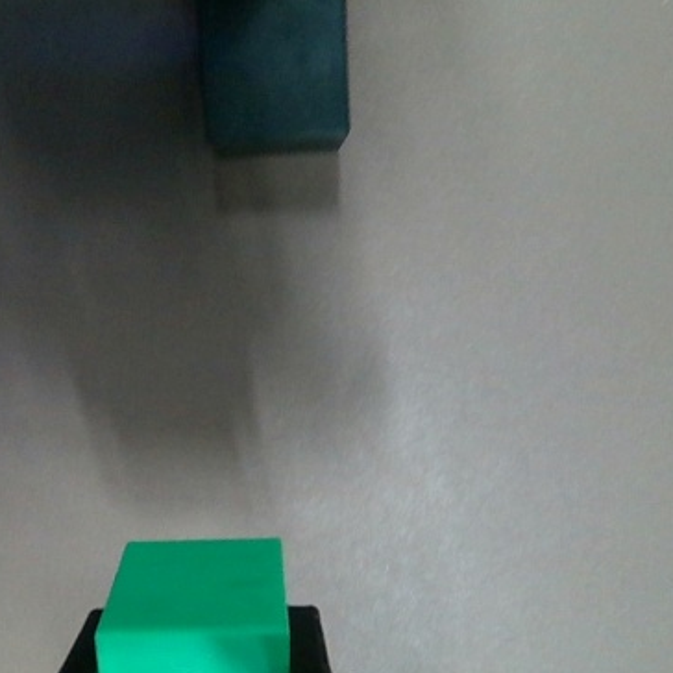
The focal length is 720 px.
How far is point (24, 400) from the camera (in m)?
0.219
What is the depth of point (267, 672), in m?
0.124
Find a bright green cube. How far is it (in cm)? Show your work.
Pixel: (195, 635)
Edge pixels: (99, 667), (289, 662)
Size in the image = sqrt((289 - 99)**2 + (667 - 662)**2) = 190 px
Physical size ~ 3.3 cm
Distance from the camera = focal length * physical size / size in the image = 720 * 3.3 / 190 = 12.5 cm
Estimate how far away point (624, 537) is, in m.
0.217
